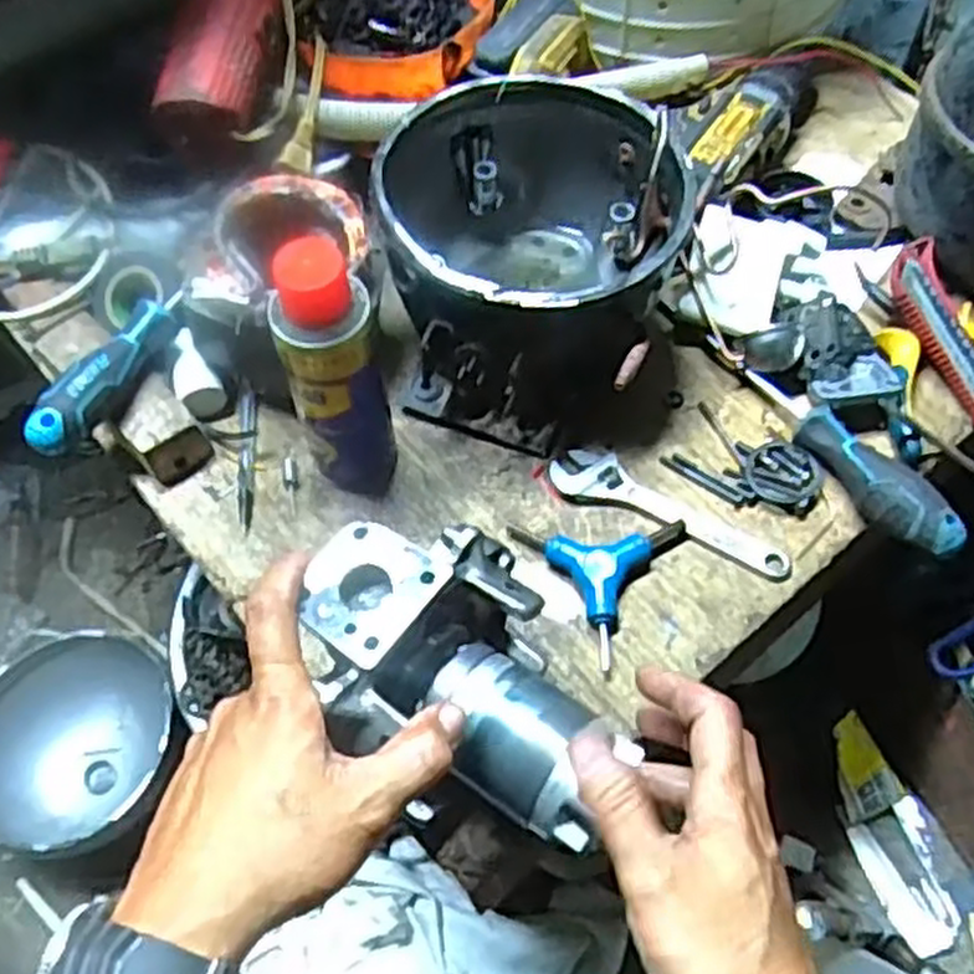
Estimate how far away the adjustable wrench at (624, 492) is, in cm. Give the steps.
Edge pixels: (548, 463), (791, 561)
Physical size across the line of sight ≈ 15.4 cm
Size in the image = sqrt((791 - 548)^2 + (561 - 463)^2) = 262 px
Focal length ≈ 960 px
Distance = focal length * physical size / size in the image = 960 * 15.4 / 262 = 56.4 cm
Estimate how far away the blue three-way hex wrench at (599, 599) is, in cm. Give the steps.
Edge pixels: (507, 533), (686, 533)
Physical size across the line of sight ≈ 10.0 cm
Size in the image = 686 - 507 = 179 px
Distance = focal length * physical size / size in the image = 960 * 10.0 / 179 = 53.6 cm
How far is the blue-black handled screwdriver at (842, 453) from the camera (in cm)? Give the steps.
Edge pixels: (744, 372), (967, 536)
Physical size across the line of sight ≈ 16.5 cm
Size in the image = sqrt((967 - 744)^2 + (536 - 372)^2) = 277 px
Distance = focal length * physical size / size in the image = 960 * 16.5 / 277 = 57.2 cm
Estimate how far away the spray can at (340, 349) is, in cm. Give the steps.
Edge pixels: (308, 234), (355, 494)
Physical size across the line of sight ≈ 14.1 cm
Size in the image = sqrt((355 - 308)^2 + (494 - 234)^2) = 264 px
Distance = focal length * physical size / size in the image = 960 * 14.1 / 264 = 51.3 cm
